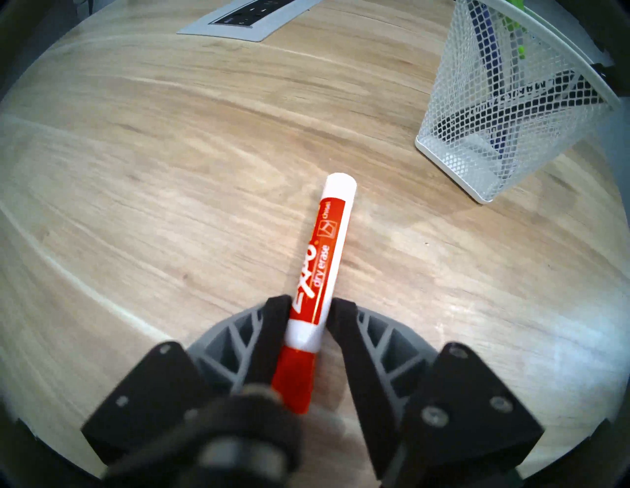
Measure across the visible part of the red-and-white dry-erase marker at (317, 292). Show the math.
Real size ≈ 1.6 cm
Edges: (297, 288), (332, 296)
Size in pixels = √((332 − 297)² + (296 − 288)²) = 36 px
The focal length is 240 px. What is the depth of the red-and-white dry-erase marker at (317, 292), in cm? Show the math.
Depth = focal length × real size / size in pixels = 240 × 1.6 / 36 = 10.7 cm
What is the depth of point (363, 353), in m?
0.08
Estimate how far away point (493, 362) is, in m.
0.11
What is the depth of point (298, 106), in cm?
17.9
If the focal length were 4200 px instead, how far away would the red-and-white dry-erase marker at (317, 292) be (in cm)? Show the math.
Depth = focal length × real size / size in pixels = 4200 × 1.6 / 36 = 186.7 cm
